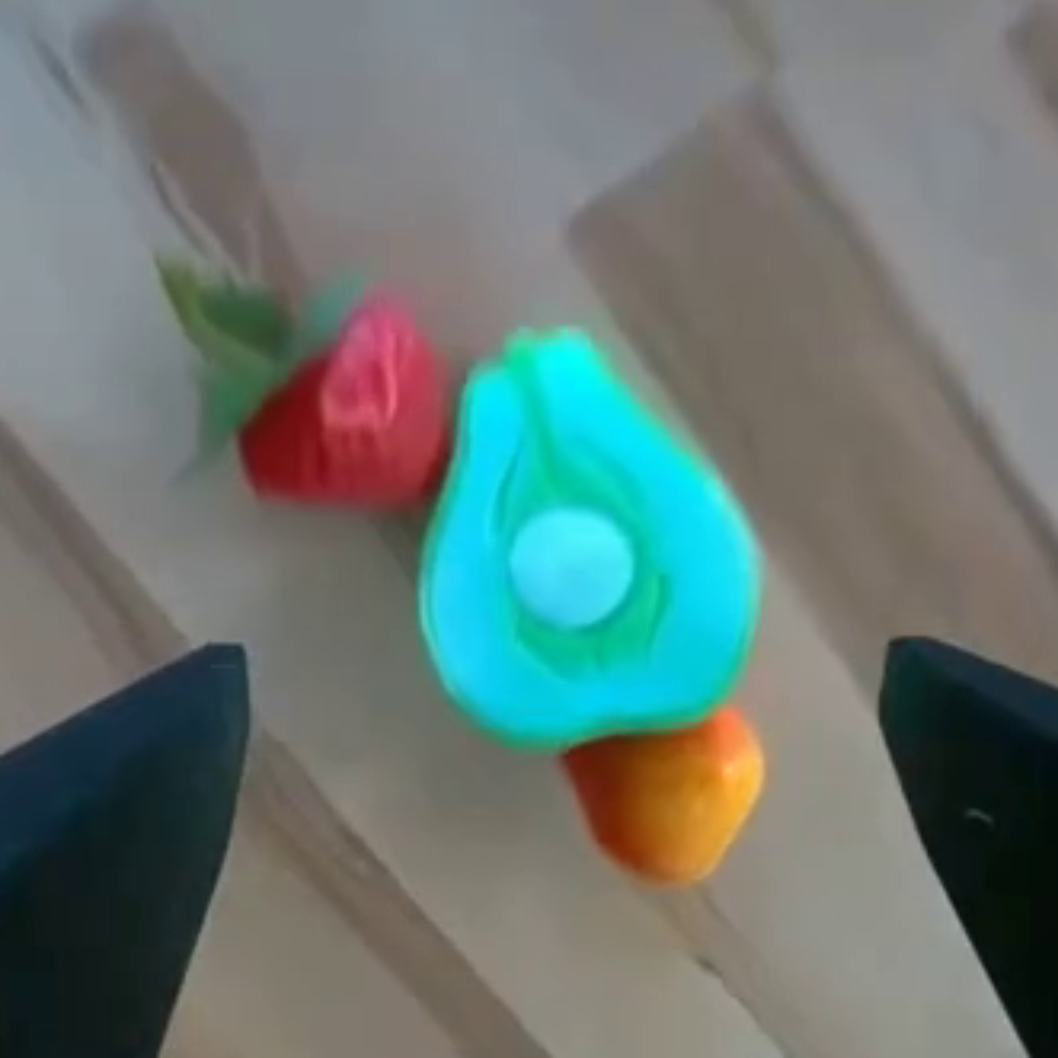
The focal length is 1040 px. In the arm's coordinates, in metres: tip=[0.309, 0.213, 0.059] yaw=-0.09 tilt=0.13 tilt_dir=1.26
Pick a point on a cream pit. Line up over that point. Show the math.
Cream pit: at (583, 576)
Where the gripper would land: (555, 573)
Gap right in the picture ~ 0.003 m
Gap up in the picture ~ -0.001 m
Picture right, in the arm's axes = (cos(yaw), sin(yaw)) = (cos(-0.09), sin(-0.09)) = (0.996, -0.090)
Picture up, in the arm's axes = (-sin(yaw), cos(yaw)) = (0.090, 0.996)
Move = gap right * picture right + gap up * picture up = 0.003 * (0.996, -0.090) + (-0.001) * (0.090, 0.996) = (0.003, -0.001) m
Target = tip + move = (0.309, 0.213) + (0.003, -0.001) = (0.312, 0.212) m
Length of the move = sqrt(0.003**2 + (-0.001)**2) = 0.003 m
Lined up before moving (within 0.02 m)? 0.003 < 0.02, so yes
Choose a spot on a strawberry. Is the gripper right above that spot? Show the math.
Strawberry: at (340, 404)
Where the gripper would land: (555, 573)
Gap right in the picture ~ -0.029 m
Gap up in the picture ~ 0.023 m
Picture right, in the arm's axes = (cos(yaw), sin(yaw)) = (cos(-0.09), sin(-0.09)) = (0.996, -0.090)
Picture up, in the arm's axes = (-sin(yaw), cos(yaw)) = (0.090, 0.996)
Move = gap right * picture right + gap up * picture up = -0.029 * (0.996, -0.090) + 0.023 * (0.090, 0.996) = (-0.027, 0.026) m
Target = tip + move = (0.309, 0.213) + (-0.027, 0.026) = (0.282, 0.239) m
Length of the move = sqrt((-0.027)**2 + 0.026**2) = 0.037 m
Lined up (within 0.02 m)? 0.037 >= 0.02, so no
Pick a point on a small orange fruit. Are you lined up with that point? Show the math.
Small orange fruit: at (660, 794)
Where the gripper would land: (555, 573)
Gap right in the picture ~ 0.016 m
Gap up in the picture ~ -0.034 m
Picture right, in the arm's axes = (cos(yaw), sin(yaw)) = (cos(-0.09), sin(-0.09)) = (0.996, -0.090)
Picture up, in the arm's axes = (-sin(yaw), cos(yaw)) = (0.090, 0.996)
Move = gap right * picture right + gap up * picture up = 0.016 * (0.996, -0.090) + (-0.034) * (0.090, 0.996) = (0.013, -0.035) m
Target = tip + move = (0.309, 0.213) + (0.013, -0.035) = (0.322, 0.178) m
Length of the move = sqrt(0.013**2 + (-0.035)**2) = 0.037 m
Lined up (within 0.02 m)? 0.037 >= 0.02, so no
